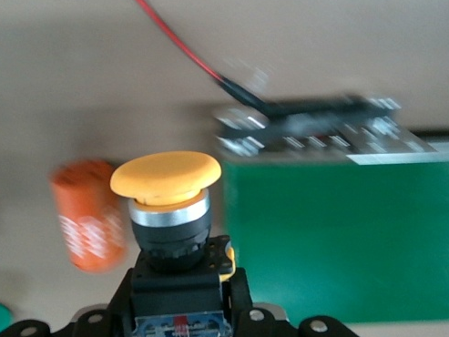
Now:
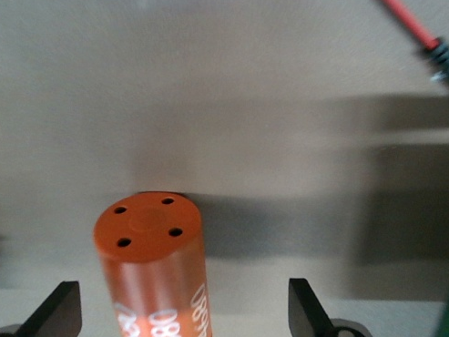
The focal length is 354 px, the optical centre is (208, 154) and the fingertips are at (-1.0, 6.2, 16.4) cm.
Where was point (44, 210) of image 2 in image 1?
[20, 175]
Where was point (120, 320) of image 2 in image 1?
[66, 230]
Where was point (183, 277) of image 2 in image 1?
[100, 199]
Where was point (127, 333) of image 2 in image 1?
[68, 235]
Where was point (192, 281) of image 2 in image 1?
[106, 204]
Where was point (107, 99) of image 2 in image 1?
[56, 106]
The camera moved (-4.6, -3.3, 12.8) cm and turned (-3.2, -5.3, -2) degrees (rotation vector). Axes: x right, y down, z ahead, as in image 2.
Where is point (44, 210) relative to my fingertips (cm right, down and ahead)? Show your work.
Same point in image 1: (20, 175)
Lens distortion: small
With the camera's turn undone = (20, 175) rotated by (3.2, 5.3, 2) degrees = (60, 149)
Disparity in y = 149 - 210 = -61 px
Pixels from centre = 149 - 154 = -5 px
Depth = (focal length * move down - pixels from centre * move ahead) / disparity = (354 * (-3.3) - (-5) * 12.8) / (-61) = (-1168.2 - (-64)) / (-61) = -1104.2 / (-61) = 18.1 cm
Right of the camera = (x - centre x) * depth / focal length = (44 - 208) * 18.1 / 354 = -8.4 cm
Down from the camera = (y - centre y) * depth / focal length = (210 - 154) * 18.1 / 354 = 2.9 cm
Offset = (right, down, depth) - fingertips = (-8.4, 2.9, 18.1) - (-1.0, 6.2, 16.4) = (-7.4, -3.3, 1.7) cm
Between the fingers? no
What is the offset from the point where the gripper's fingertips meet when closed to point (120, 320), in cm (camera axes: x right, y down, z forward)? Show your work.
Same point in image 1: (66, 230)
Lens distortion: small
With the camera's turn undone = (66, 230) rotated by (3.2, 5.3, 2) degrees = (102, 203)
Disparity in y = 203 - 320 = -117 px
Pixels from centre = 203 - 154 = 49 px
Depth = (focal length * move down - pixels from centre * move ahead) / disparity = (354 * (-3.3) - 49 * 12.8) / (-117) = (-1168.2 - 627.2) / (-117) = -1795.4 / (-117) = 15.3 cm
Right of the camera = (x - centre x) * depth / focal length = (120 - 208) * 15.3 / 354 = -3.8 cm
Down from the camera = (y - centre y) * depth / focal length = (320 - 154) * 15.3 / 354 = 7.2 cm
Offset = (right, down, depth) - fingertips = (-3.8, 7.2, 15.3) - (-1.0, 6.2, 16.4) = (-2.8, 1.0, -1.1) cm
Between the fingers? maybe
